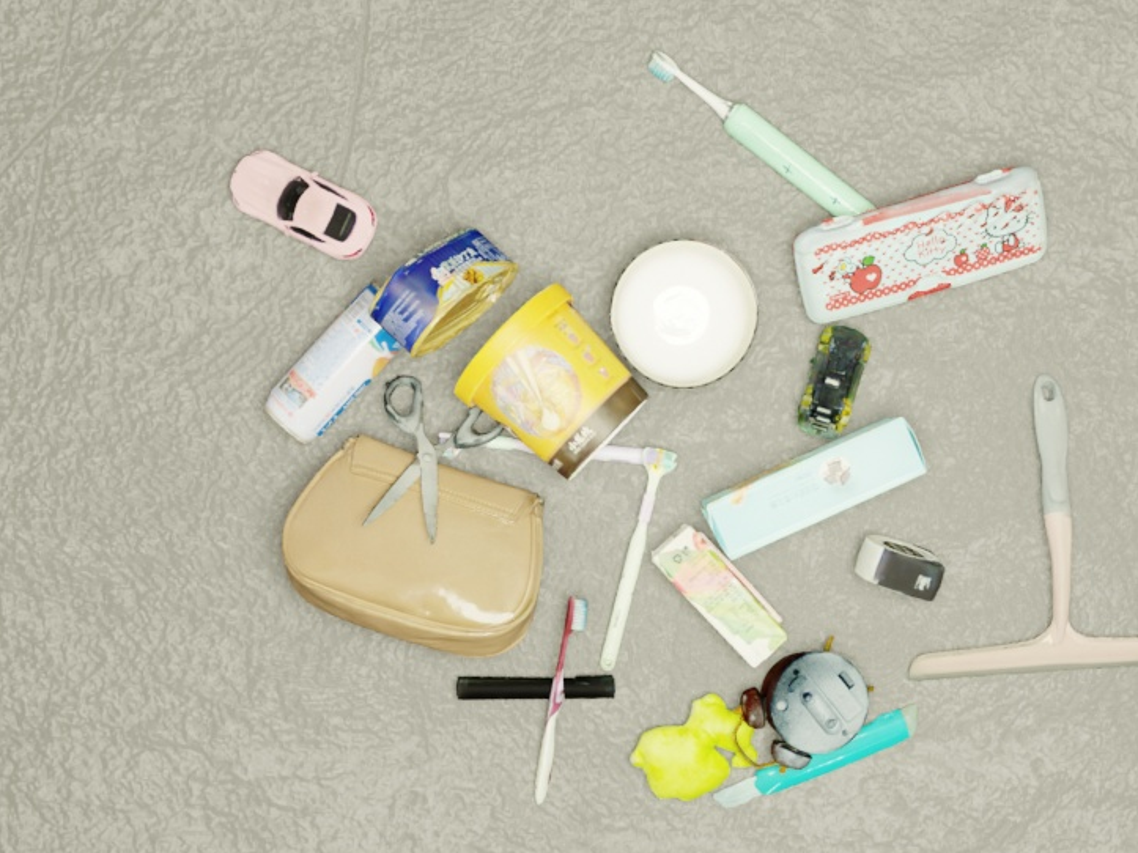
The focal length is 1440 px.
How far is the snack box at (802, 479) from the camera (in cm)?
115.7
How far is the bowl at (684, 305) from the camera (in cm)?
114.9
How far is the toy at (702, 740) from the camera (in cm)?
119.8
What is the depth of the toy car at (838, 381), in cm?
116.9
